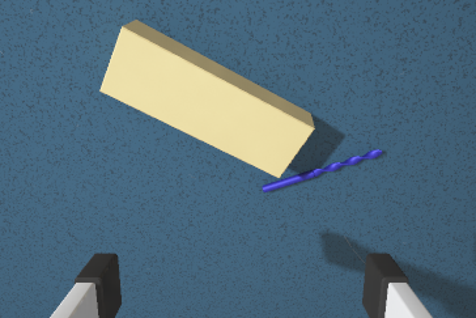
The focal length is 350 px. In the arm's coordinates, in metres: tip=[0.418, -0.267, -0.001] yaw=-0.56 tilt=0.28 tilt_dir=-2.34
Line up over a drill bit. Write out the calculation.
Drill bit: at (319, 172)
Where the gripper would land: (252, 153)
Offset right in the picture ≈ 0.039 m
Offset up in the picture ≈ -0.009 m
Picture right, in the arm's axes = (cos(yaw), sin(yaw)) = (cos(-0.56), sin(-0.56)) = (0.847, -0.531)
Picture up, in the arm's axes = (-sin(yaw), cos(yaw)) = (0.531, 0.847)
Move = offset right × picture right + offset up × picture up = 0.039 × (0.847, -0.531) + (-0.009) × (0.531, 0.847) = (0.028, -0.028) m
New position = tip + move = (0.418, -0.267) + (0.028, -0.028) = (0.446, -0.295) m
Length of the move = √(0.028² + (-0.028)²) = 0.040 m
Lined up already (within 0.02 m)? 0.040 ≥ 0.02, so no
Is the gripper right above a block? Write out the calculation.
Block: at (204, 100)
Where the gripper would land: (252, 153)
Offset right in the picture ≈ -0.022 m
Offset up in the picture ≈ 0.039 m
Picture right, in the arm's axes = (cos(yaw), sin(yaw)) = (cos(-0.56), sin(-0.56)) = (0.847, -0.531)
Picture up, in the arm's axes = (-sin(yaw), cos(yaw)) = (0.531, 0.847)
Move = offset right × picture right + offset up × picture up = -0.022 × (0.847, -0.531) + 0.039 × (0.531, 0.847) = (0.002, 0.045) m
New position = tip + move = (0.418, -0.267) + (0.002, 0.045) = (0.420, -0.222) m
Length of the move = √(0.002² + 0.045²) = 0.045 m
Lined up (within 0.02 m)? 0.045 ≥ 0.02, so no
